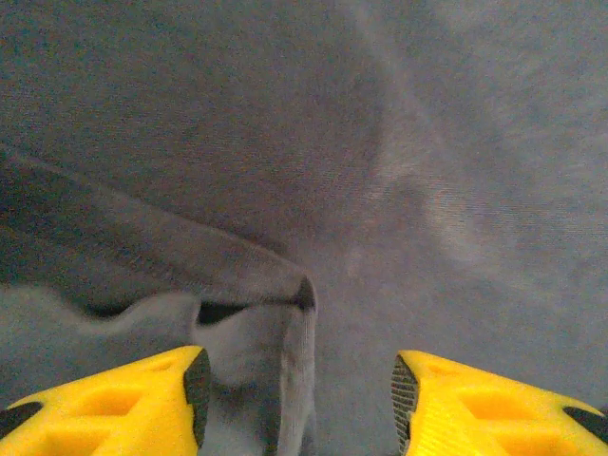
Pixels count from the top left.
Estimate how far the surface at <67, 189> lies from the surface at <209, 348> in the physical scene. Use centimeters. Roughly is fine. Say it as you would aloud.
seven centimetres
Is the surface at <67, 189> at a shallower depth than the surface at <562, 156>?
yes
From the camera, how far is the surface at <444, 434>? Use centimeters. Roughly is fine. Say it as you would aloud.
six centimetres
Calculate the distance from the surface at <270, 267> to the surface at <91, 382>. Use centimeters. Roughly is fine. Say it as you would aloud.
eight centimetres
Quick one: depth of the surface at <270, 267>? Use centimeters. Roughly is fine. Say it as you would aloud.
fourteen centimetres
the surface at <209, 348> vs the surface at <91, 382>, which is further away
the surface at <209, 348>
